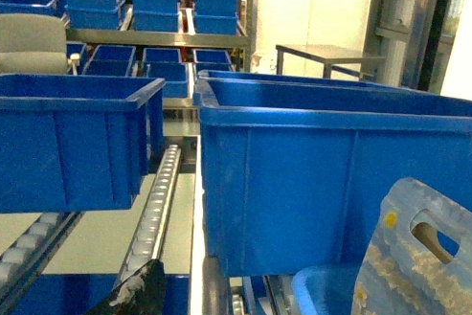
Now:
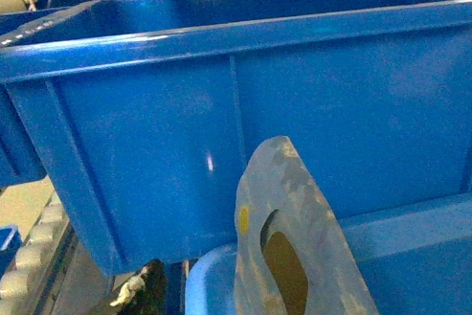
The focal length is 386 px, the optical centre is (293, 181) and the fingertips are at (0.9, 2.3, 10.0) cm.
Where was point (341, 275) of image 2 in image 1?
out of view
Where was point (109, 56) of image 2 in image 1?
[291, 120]
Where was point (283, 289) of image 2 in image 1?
[431, 248]
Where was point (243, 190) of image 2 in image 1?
[388, 204]
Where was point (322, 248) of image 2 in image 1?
[462, 220]
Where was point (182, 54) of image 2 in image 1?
[332, 125]
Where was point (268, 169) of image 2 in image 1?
[410, 192]
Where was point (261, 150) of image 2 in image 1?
[400, 183]
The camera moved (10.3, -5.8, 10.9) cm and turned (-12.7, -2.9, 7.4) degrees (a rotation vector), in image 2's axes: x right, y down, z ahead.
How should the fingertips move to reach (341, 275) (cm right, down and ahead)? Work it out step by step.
Same point in image 1: out of view, so can't triangulate
Depth ≈ 9.7 cm
Right of the camera = (x - centre x) × depth / focal length = (341 - 293) × 9.7 / 386 = 1.2 cm
Down from the camera = (y - centre y) × depth / focal length = (275 - 181) × 9.7 / 386 = 2.4 cm
Offset = (right, down, depth) - fingertips = (1.2, 2.4, 9.7) - (0.9, 2.3, 10.0) = (0.3, 0.1, -0.3) cm
Between the fingers? yes
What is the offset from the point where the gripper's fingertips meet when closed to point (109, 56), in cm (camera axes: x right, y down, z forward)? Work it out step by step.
Same point in image 1: (291, 120)
Lens distortion: small
Without the rotation = (291, 120) rotated by (12.7, 2.9, -7.4) degrees = (297, 27)
Disparity in x = 297 - 109 = 188 px
Pixels from centre = 297 - 293 = 4 px
Depth = (focal length × move right - pixels from centre × move ahead) / disparity = (386 × 10.3 - 4 × 10.9) / 188 = (3975.8 - 43.6) / 188 = 3932.2 / 188 = 20.9 cm
Right of the camera = (x - centre x) × depth / focal length = (109 - 293) × 20.9 / 386 = -10.0 cm
Down from the camera = (y - centre y) × depth / focal length = (56 - 181) × 20.9 / 386 = -6.8 cm
Offset = (right, down, depth) - fingertips = (-10.0, -6.8, 20.9) - (0.9, 2.3, 10.0) = (-10.9, -9.1, 10.9) cm
Between the fingers? no
